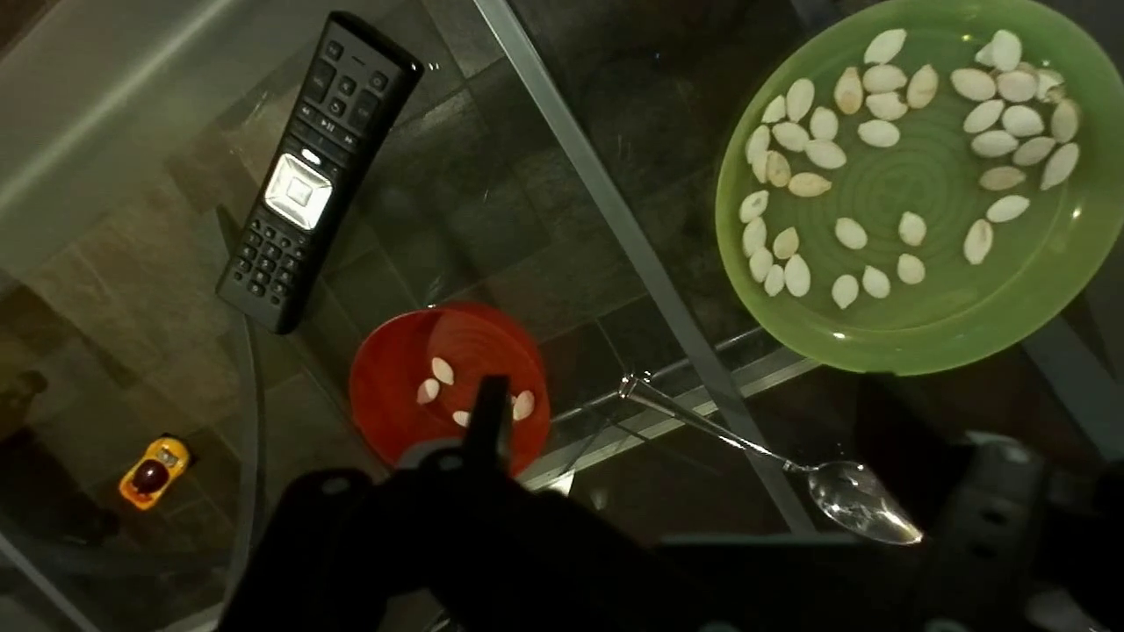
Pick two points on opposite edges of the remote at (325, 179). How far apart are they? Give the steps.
True size ≈ 4.7 cm
Opposite edges: (275, 154), (354, 194)
Size in pixels = √((354 − 275)² + (194 − 154)²) = 89 px
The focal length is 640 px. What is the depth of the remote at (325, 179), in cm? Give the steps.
Distance from the camera = focal length × true size ÷ size in pixels = 640 × 4.7 ÷ 89 = 33.8 cm
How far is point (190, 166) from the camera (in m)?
0.432
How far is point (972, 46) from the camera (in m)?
0.294
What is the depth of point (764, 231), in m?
0.343
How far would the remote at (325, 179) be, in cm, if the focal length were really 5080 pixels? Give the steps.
Distance from the camera = focal length × true size ÷ size in pixels = 5080 × 4.7 ÷ 89 = 268.3 cm
